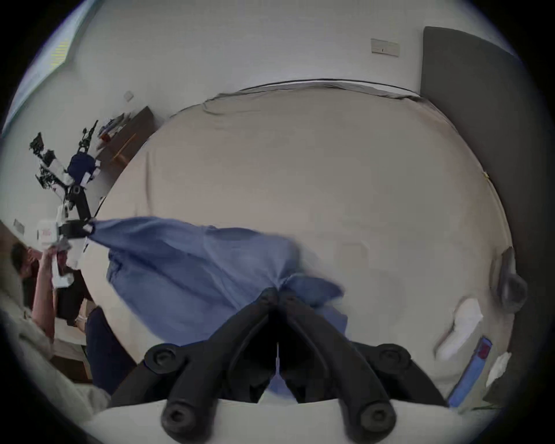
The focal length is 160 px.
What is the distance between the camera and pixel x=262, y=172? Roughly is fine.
Roughly 399mm.
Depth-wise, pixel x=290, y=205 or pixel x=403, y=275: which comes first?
Pixel x=403, y=275.
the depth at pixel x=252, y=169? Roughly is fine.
Roughly 413mm.
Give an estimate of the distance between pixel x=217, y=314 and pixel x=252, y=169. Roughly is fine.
Roughly 345mm.
